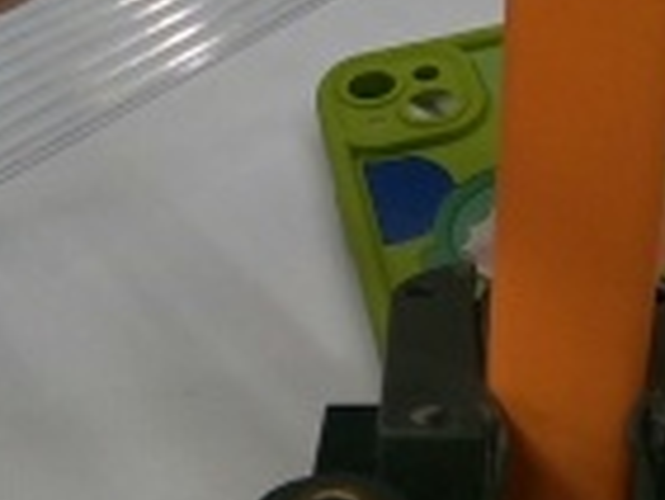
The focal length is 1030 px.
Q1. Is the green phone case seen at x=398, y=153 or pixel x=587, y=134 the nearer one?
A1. pixel x=587, y=134

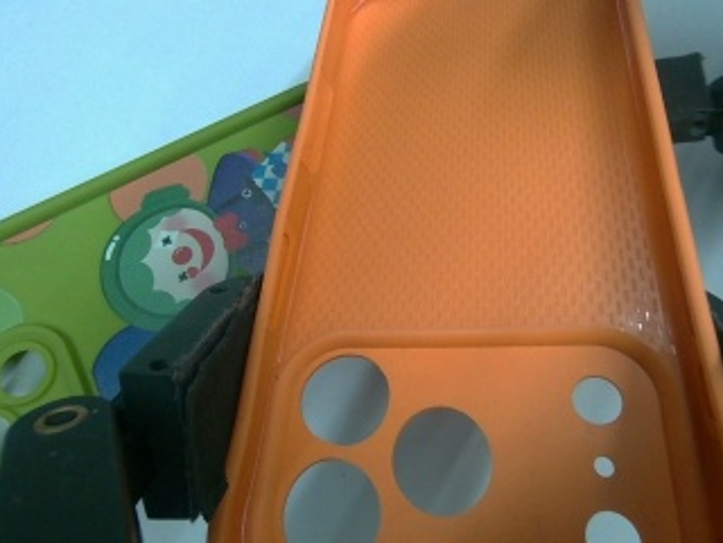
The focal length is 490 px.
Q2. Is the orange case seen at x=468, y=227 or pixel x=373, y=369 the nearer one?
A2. the orange case seen at x=468, y=227

